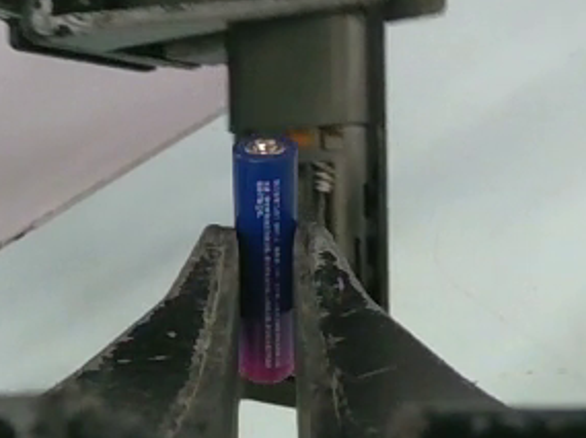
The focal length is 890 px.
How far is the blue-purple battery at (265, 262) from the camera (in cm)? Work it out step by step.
True size ≈ 3.9 cm
Endpoints: (265, 136), (265, 381)
Size in pixels = 381 − 136 = 245 px
Distance from the camera = focal length × true size ÷ size in pixels = 890 × 3.9 ÷ 245 = 14.2 cm
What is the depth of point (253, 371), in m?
0.14
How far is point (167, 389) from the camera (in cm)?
8.1
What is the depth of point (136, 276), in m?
0.67
